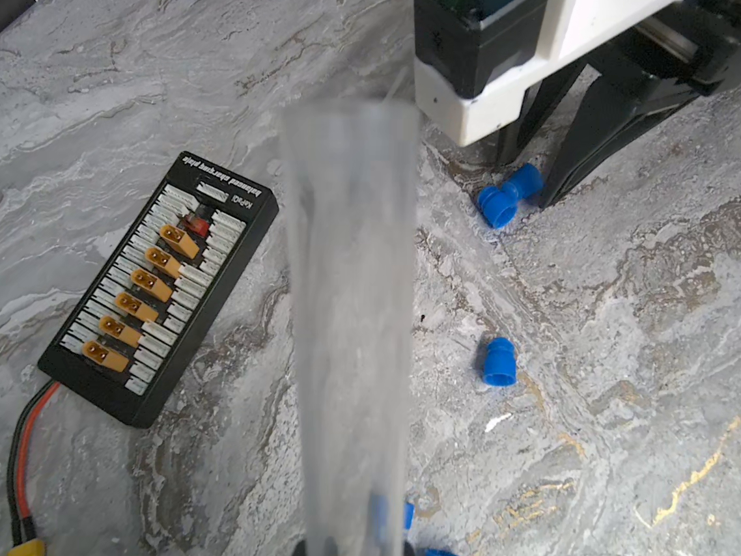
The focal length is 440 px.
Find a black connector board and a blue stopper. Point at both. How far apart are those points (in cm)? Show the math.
Black connector board: pixel (120, 349), depth ≈ 23.2 cm
Blue stopper: pixel (498, 366), depth ≈ 21.9 cm
Gap across the image ≈ 19.6 cm
Depth gap = 23.2 - 21.9 = 1.3 cm
Straight-line distance = √(gap across the image² + depth gap²) = √(19.6² + 1.3²) = 19.6 cm
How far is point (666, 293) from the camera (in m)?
0.23
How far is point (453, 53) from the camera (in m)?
0.14
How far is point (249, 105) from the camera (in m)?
0.30
